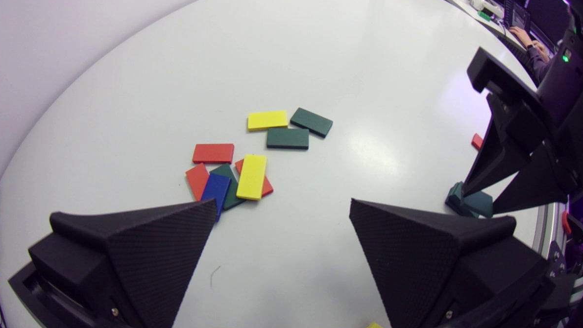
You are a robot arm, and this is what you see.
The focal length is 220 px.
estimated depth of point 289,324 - 0.146 meters.
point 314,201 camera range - 0.197 meters.
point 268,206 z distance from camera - 0.195 meters.
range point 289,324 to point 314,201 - 0.111 meters.
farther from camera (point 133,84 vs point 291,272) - Point 133,84.
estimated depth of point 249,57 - 0.296 meters.
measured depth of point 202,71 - 0.284 meters.
